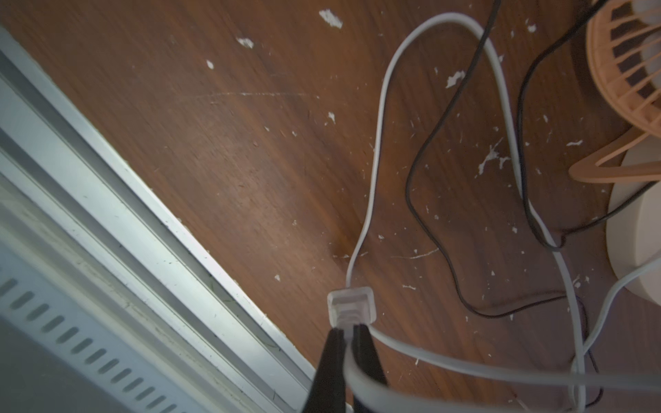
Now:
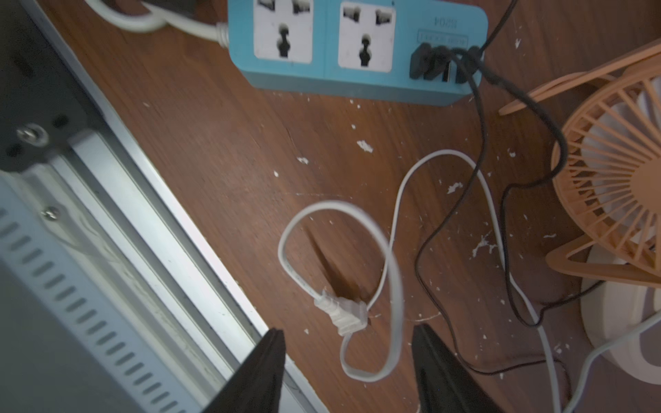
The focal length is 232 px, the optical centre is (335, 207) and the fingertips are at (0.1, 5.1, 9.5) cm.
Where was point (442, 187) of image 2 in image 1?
[439, 79]
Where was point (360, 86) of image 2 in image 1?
out of view
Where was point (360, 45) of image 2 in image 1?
out of view
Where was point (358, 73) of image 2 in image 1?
out of view
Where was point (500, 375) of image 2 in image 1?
[510, 316]
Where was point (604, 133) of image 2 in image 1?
out of view
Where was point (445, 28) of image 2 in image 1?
out of view
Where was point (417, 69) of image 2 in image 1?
out of view
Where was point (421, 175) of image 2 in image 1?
[411, 62]
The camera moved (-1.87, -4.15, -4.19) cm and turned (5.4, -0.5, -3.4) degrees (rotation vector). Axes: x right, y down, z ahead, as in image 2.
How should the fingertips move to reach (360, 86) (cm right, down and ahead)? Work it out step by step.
Same point in image 1: out of view, so can't triangulate
Estimated depth: about 14.7 cm
Right of the camera: about 1.6 cm
Down from the camera: about -7.2 cm
Offset = (right, down, depth) - fingertips = (1.6, -7.2, 14.7) - (0.1, 5.1, 9.5) = (1.5, -12.3, 5.2) cm
Between the fingers? no
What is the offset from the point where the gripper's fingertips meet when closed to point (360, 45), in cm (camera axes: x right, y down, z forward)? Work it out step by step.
Same point in image 1: out of view, so can't triangulate
Estimated depth: about 13.7 cm
Right of the camera: about 1.5 cm
Down from the camera: about -8.9 cm
Offset = (right, down, depth) - fingertips = (1.5, -8.9, 13.7) - (0.1, 5.1, 9.5) = (1.4, -14.0, 4.2) cm
Between the fingers? no
